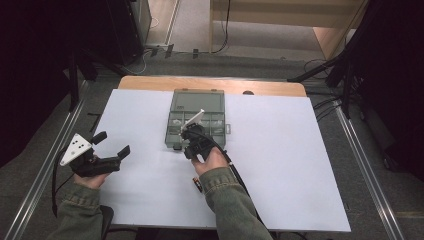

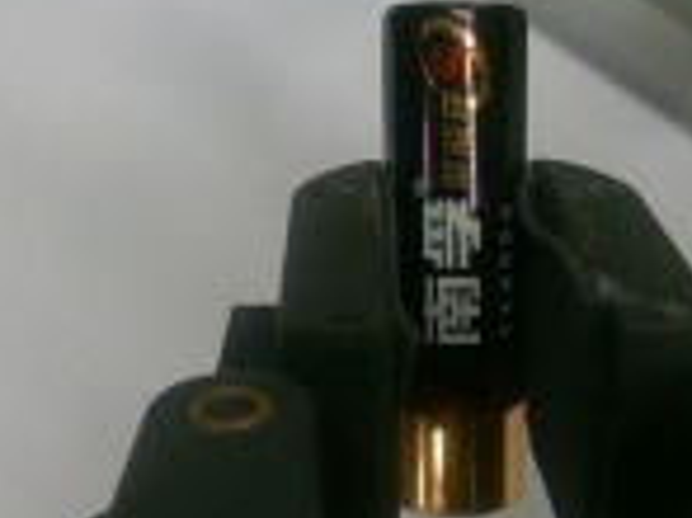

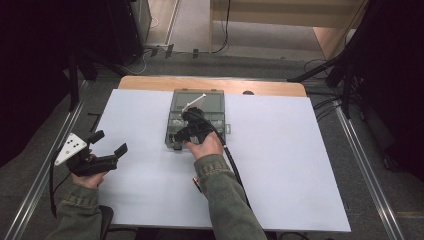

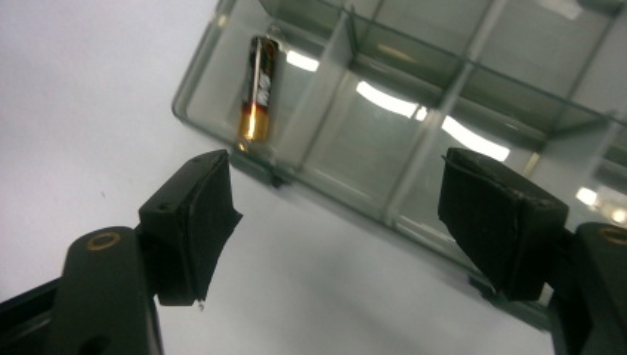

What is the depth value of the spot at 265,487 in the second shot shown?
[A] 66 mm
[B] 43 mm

A

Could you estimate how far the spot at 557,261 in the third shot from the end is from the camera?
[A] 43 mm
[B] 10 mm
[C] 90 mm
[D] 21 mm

C

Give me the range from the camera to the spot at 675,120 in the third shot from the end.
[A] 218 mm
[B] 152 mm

B

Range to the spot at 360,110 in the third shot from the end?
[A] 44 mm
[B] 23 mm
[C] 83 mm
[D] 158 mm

D

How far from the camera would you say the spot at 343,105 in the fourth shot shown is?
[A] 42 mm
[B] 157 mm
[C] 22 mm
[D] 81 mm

B

